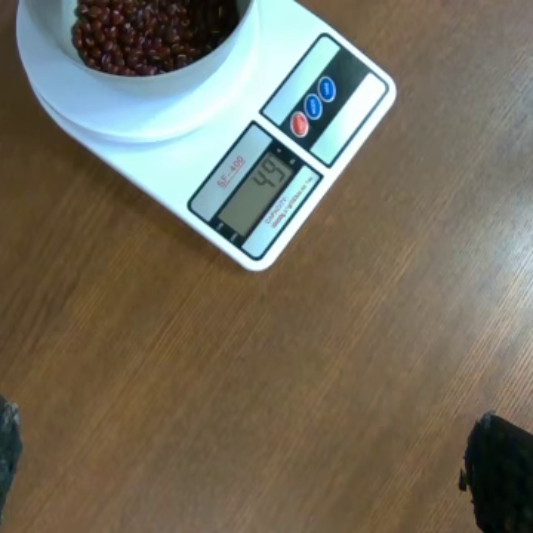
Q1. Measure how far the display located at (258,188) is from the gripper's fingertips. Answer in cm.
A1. 21 cm

